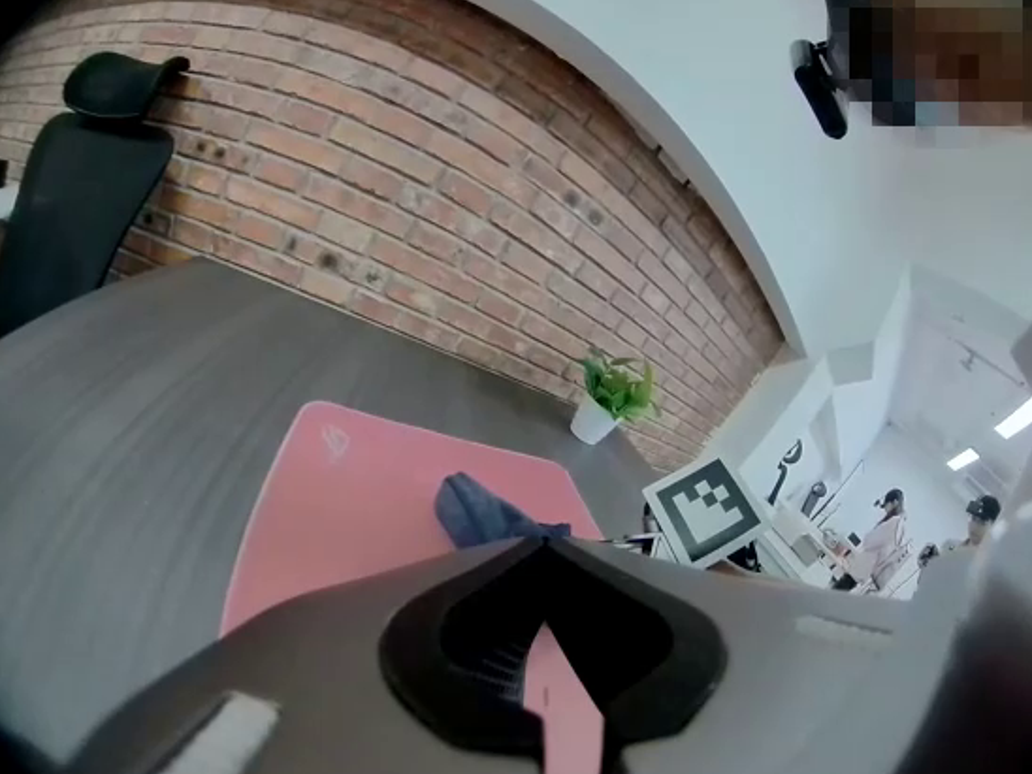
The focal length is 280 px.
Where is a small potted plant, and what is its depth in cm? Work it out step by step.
Location: (616, 392)
Endpoints: (587, 395), (656, 405)
Span in the image = √((656 - 587)² + (405 - 395)²) = 70 px
True span ≈ 15.5 cm
Distance = focal length × true span / span in the image = 280 × 15.5 / 70 = 62.0 cm
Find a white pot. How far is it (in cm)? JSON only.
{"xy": [590, 426], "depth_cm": 63.3}
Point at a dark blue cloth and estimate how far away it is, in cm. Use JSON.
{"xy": [473, 516], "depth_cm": 26.0}
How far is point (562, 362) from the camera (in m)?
0.755
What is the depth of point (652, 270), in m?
0.690
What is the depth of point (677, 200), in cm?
60.1
